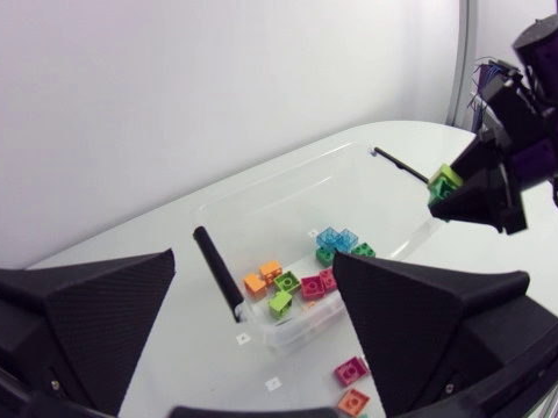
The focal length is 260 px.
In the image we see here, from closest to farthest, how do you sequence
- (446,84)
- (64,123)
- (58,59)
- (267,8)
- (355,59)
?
1. (58,59)
2. (64,123)
3. (267,8)
4. (355,59)
5. (446,84)

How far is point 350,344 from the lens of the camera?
33.8 centimetres

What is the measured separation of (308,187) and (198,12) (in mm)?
398

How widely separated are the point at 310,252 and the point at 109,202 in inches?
17.68

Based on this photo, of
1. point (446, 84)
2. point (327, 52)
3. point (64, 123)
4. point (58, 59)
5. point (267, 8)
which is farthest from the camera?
point (446, 84)

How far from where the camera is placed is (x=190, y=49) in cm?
42.9

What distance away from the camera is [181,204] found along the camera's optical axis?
1.899ft

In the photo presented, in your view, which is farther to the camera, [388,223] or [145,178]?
[145,178]

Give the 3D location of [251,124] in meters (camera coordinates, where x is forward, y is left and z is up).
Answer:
(0.616, 0.065, 0.205)

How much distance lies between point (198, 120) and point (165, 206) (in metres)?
0.215

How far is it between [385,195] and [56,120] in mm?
598

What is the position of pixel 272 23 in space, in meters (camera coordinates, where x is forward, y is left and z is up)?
(0.485, 0.005, 0.413)

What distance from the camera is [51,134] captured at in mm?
350

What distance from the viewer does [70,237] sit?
48.5cm

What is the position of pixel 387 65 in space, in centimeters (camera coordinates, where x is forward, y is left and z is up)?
(76.8, -39.4, 48.9)

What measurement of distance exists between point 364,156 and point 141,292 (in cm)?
37.7

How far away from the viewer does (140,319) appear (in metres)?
0.072

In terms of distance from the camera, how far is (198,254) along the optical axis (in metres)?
0.473

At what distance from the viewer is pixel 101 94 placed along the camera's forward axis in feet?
1.239

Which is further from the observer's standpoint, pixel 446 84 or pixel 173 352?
pixel 446 84

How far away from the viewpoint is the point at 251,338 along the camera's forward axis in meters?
0.355

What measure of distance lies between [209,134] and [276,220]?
0.306 meters
